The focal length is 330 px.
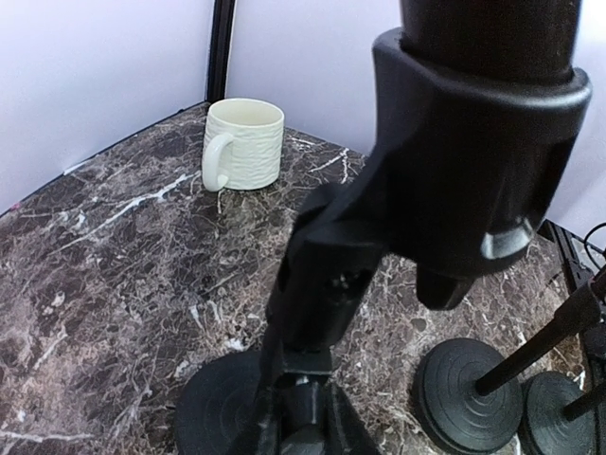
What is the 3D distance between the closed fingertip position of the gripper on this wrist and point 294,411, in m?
0.012

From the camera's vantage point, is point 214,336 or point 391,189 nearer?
point 391,189

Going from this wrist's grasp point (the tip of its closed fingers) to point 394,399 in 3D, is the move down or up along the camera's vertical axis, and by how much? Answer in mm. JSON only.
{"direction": "down", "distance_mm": 80}

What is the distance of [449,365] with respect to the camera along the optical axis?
0.233 metres

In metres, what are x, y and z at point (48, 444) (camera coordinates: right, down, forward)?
(-0.170, 0.148, 0.144)

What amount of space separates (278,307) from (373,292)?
23.2 centimetres

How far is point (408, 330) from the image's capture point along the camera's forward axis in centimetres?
27.6

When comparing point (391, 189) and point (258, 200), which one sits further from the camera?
point (258, 200)

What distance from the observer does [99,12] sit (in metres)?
0.319

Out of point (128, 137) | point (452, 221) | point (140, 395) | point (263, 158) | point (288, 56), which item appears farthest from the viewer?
point (288, 56)

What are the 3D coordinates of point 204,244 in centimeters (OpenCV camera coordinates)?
(-8.9, 1.5, 31.5)

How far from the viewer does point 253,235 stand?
336 mm

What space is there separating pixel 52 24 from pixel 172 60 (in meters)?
0.252

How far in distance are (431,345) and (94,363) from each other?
28.5 cm

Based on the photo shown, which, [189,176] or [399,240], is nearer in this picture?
[399,240]

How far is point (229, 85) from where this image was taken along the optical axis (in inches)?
25.06

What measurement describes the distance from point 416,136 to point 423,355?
259 mm

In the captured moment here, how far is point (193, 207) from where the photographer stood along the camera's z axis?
35.4cm

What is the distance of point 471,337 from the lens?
0.278 m

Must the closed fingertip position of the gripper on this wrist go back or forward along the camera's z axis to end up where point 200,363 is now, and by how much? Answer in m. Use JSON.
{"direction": "forward", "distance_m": 0.130}

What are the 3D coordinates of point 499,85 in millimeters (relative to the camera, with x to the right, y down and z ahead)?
(33, -23, 42)

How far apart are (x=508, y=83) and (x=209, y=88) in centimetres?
68.0

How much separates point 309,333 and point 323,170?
1.276 ft

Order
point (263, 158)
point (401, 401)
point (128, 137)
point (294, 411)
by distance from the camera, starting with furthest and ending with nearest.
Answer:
point (128, 137)
point (263, 158)
point (401, 401)
point (294, 411)

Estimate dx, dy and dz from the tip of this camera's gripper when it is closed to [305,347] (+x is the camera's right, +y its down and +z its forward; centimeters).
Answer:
(0.1, -1.9, 0.0)

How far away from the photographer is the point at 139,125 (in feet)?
1.640

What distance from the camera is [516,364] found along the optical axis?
17.9 centimetres
